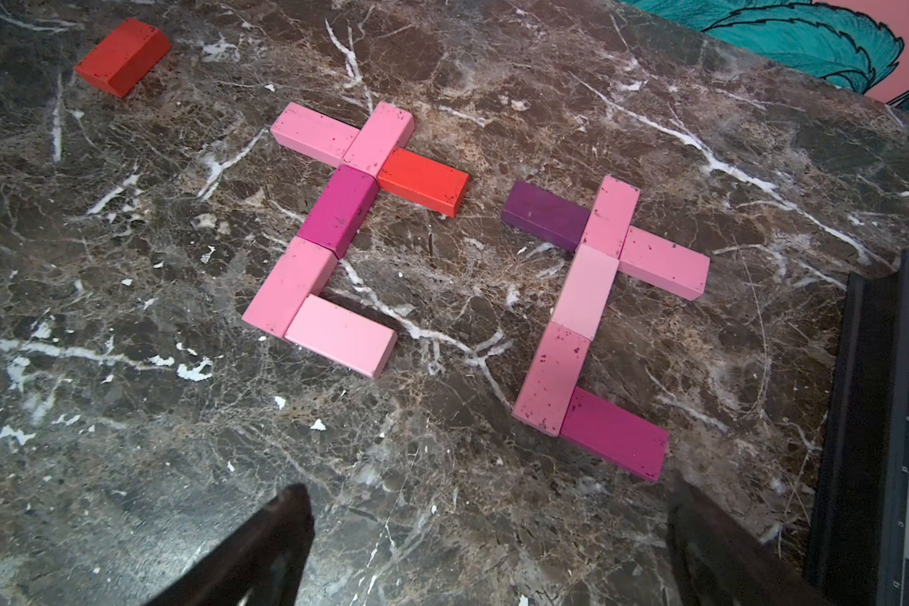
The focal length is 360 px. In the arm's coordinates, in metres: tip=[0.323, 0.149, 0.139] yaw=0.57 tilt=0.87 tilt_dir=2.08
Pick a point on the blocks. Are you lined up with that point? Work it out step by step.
Blocks: at (341, 336)
Where the gripper would land, going straight down: (473, 479)
Offset right in the picture ≈ -0.084 m
Offset up in the picture ≈ 0.074 m
Picture right, in the arm's axes = (cos(yaw), sin(yaw)) = (cos(0.57), sin(0.57)) = (0.842, 0.540)
Picture up, in the arm's axes = (-sin(yaw), cos(yaw)) = (-0.540, 0.842)
Move = offset right × picture right + offset up × picture up = -0.084 × (0.842, 0.540) + 0.074 × (-0.540, 0.842) = (-0.111, 0.017) m
Target = tip + move = (0.323, 0.149) + (-0.111, 0.017) = (0.212, 0.166) m
Distance to move = √((-0.111)² + 0.017²) = 0.112 m
Lined up (within 0.02 m)? 0.112 ≥ 0.02, so no
